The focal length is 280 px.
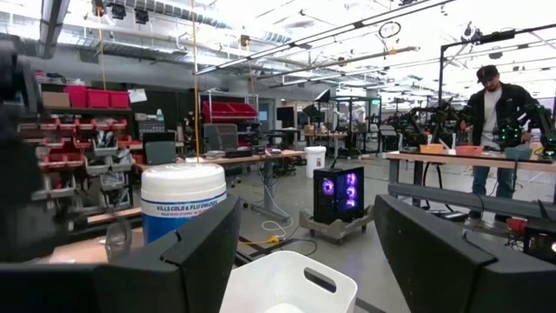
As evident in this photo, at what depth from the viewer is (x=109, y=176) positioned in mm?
2250

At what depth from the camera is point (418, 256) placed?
0.253 ft

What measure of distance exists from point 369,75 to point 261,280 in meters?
5.564

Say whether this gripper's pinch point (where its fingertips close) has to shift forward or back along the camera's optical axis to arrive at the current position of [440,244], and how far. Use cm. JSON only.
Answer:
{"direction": "back", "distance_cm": 4.1}

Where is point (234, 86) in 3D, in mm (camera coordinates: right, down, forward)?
(-842, -1365, 5400)

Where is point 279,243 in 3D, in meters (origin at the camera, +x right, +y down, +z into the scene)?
(0.004, 0.707, 2.326)

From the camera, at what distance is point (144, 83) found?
482.7cm

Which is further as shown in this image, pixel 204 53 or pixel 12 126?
pixel 204 53

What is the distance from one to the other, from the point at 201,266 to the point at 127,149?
8.517 feet

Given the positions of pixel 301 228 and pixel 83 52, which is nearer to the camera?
pixel 301 228

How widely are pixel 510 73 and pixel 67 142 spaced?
5.466 metres

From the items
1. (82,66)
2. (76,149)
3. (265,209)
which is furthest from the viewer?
(82,66)

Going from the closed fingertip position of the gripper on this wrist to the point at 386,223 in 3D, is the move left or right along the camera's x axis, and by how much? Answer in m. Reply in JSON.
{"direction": "right", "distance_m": 0.026}

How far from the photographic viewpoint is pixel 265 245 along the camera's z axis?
2.297 metres

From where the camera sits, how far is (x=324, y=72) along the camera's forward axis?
5.417 meters

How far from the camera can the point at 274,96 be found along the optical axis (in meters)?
5.438

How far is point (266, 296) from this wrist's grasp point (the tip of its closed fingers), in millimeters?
324

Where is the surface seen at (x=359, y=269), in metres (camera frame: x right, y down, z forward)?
(0.541, 0.755, 1.883)

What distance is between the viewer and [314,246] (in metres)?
2.244

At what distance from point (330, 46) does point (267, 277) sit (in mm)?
5456

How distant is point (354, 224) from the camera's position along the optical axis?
7.233 feet

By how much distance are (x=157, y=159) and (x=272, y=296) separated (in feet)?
6.466

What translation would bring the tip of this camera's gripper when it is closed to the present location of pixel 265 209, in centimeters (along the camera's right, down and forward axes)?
(-15.7, 54.3, 296.5)

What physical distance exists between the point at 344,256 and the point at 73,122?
229.7 centimetres

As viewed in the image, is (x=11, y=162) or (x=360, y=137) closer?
(x=11, y=162)

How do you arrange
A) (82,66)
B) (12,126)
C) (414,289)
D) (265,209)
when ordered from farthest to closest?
(82,66) → (265,209) → (12,126) → (414,289)

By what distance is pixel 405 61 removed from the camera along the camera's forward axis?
16.686ft
